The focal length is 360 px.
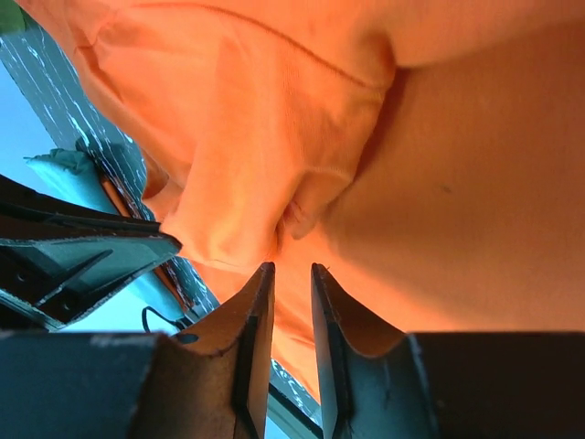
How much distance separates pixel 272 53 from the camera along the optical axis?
9.8 centimetres

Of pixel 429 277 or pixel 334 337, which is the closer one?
pixel 334 337

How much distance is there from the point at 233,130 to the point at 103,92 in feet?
0.356

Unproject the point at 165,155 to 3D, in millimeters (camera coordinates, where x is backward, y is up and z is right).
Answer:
(-211, 40, -77)

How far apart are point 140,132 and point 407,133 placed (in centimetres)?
16.7

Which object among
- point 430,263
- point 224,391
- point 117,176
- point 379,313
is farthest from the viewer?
point 117,176

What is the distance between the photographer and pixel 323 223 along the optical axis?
0.486 feet

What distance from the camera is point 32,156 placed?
0.577m

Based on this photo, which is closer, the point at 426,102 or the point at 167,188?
the point at 426,102

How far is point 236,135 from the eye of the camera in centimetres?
13.6

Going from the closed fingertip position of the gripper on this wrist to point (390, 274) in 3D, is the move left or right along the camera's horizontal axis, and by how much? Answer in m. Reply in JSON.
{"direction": "right", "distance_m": 0.037}

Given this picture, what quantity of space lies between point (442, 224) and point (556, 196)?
31 mm

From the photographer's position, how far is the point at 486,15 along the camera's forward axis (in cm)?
6.8

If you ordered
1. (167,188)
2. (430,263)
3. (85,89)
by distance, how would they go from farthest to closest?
(167,188)
(85,89)
(430,263)

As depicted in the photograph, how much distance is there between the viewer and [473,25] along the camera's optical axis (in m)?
0.070

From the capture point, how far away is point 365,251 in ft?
0.452

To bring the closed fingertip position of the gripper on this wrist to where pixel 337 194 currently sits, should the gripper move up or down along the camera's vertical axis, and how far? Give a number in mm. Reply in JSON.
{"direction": "up", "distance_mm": 30}

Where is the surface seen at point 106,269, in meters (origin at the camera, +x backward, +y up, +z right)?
(-0.207, -0.027, -0.110)

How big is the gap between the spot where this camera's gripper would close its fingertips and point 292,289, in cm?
6.1

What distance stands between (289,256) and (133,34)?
0.405 feet

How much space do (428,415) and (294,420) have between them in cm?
46.4

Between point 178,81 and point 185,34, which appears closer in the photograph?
point 185,34

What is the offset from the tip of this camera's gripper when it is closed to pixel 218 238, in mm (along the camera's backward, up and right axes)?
(-29, 12, -37)

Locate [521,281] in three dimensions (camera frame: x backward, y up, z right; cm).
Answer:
(-9.6, -1.6, 6.1)

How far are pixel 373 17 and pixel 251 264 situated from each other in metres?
0.133

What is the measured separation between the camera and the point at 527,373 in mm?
31

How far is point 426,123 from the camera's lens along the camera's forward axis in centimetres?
9.1
